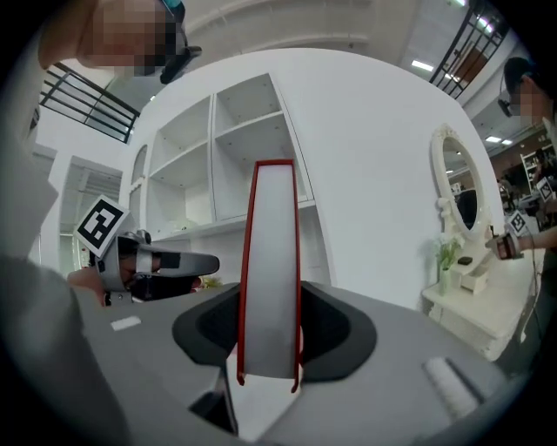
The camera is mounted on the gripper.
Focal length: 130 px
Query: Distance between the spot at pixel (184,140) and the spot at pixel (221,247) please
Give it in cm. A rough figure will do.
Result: Roughly 73 centimeters.
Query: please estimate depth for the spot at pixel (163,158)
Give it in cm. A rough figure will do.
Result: Roughly 58 centimeters.
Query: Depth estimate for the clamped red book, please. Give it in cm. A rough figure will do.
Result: Roughly 10 centimeters.
